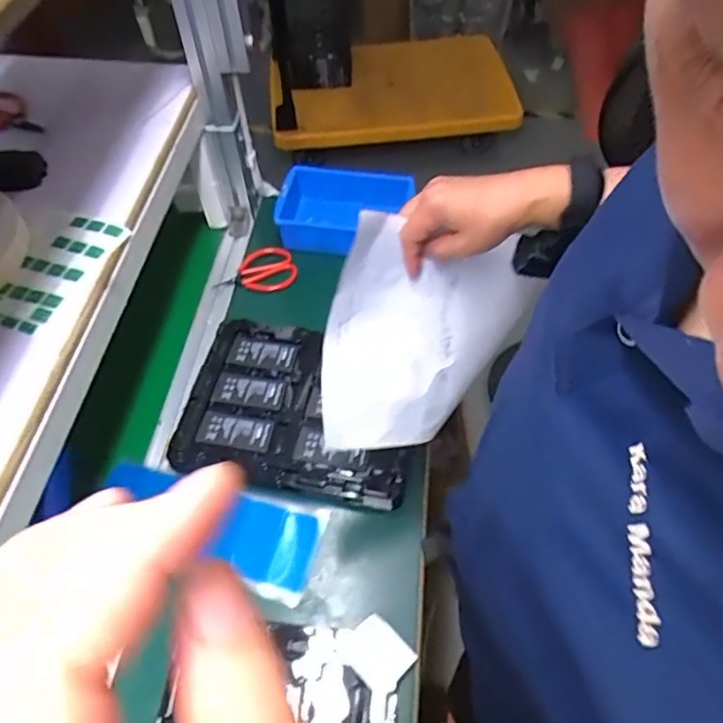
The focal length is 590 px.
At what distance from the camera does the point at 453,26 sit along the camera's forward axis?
2383 millimetres

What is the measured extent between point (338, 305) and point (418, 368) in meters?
0.105

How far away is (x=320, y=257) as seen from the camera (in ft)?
3.017

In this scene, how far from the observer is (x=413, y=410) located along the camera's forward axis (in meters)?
0.579

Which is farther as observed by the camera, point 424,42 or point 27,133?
point 424,42

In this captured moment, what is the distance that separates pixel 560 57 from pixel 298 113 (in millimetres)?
1202

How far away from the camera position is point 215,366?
768 mm

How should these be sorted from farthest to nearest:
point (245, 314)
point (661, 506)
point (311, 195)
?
1. point (311, 195)
2. point (245, 314)
3. point (661, 506)

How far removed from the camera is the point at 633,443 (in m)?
0.243

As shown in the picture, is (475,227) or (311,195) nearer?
(475,227)

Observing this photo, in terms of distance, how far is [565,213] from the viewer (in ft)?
1.611

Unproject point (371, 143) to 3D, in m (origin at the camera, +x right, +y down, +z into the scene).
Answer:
(0.036, -0.765, 2.088)

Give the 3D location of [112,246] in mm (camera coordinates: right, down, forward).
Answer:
(-260, -120, 620)

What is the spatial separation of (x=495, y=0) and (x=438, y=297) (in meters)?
2.273

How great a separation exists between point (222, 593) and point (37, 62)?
91.3cm

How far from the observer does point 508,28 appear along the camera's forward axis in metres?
2.392

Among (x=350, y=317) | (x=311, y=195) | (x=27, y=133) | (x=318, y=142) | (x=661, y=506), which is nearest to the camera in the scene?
(x=661, y=506)

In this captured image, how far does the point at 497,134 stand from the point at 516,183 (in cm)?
187.3

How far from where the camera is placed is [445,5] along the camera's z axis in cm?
235.1

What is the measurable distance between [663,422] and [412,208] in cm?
34.3

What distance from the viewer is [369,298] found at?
0.547 m

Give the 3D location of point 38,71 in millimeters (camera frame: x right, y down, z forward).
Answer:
(-441, -397, 812)

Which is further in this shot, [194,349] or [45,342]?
[194,349]
